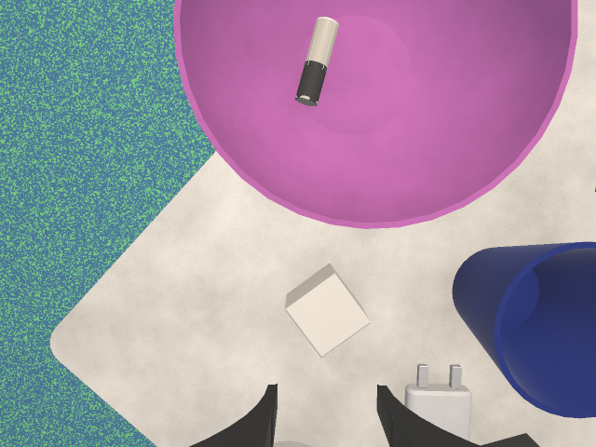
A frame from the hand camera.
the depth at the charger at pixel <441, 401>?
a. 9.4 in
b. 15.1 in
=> a
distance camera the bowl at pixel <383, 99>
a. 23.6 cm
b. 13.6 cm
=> a
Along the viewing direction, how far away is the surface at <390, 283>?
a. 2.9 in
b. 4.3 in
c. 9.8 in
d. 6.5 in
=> c
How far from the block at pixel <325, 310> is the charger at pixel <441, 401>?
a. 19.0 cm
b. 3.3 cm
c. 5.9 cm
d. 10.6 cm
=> d
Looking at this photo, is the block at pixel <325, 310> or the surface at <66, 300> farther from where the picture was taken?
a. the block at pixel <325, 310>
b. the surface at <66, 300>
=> b
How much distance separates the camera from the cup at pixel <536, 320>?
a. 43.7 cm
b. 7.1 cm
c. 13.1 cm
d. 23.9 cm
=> d
